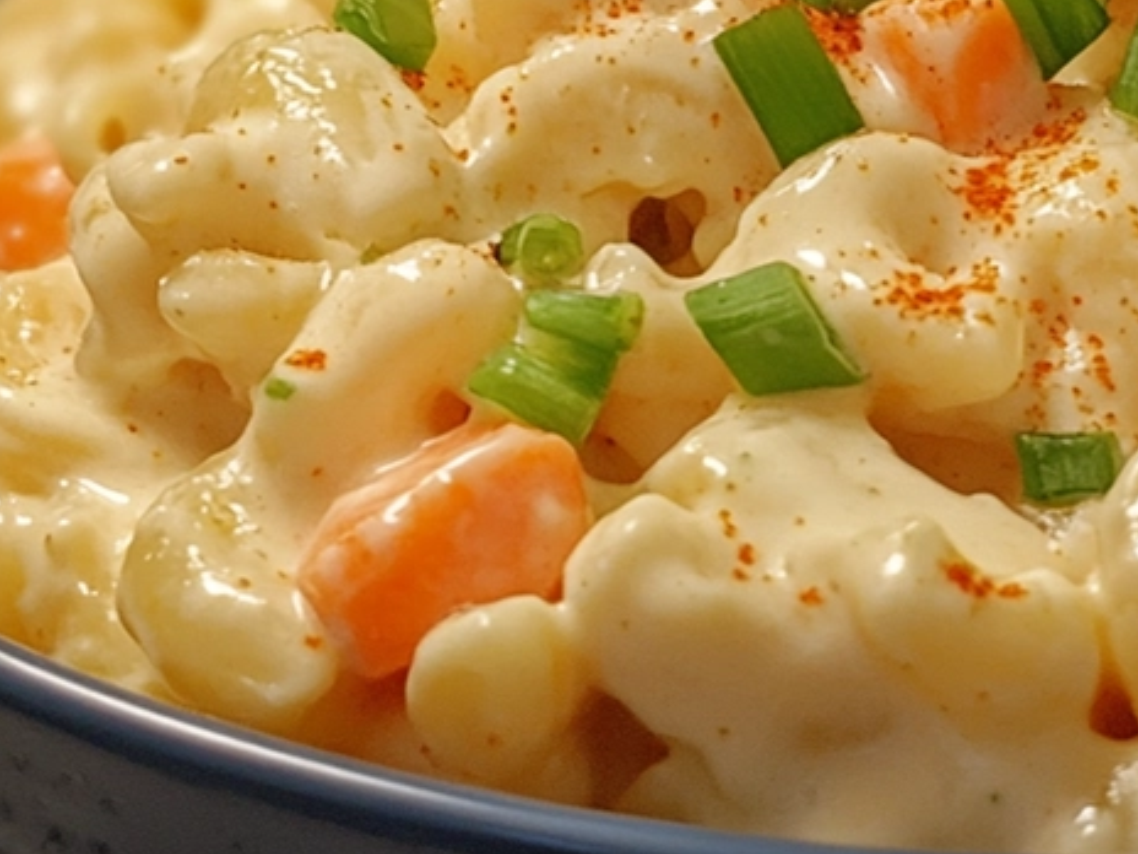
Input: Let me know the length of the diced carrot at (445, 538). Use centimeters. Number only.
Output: 1.6
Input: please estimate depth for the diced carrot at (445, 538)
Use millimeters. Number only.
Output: 240
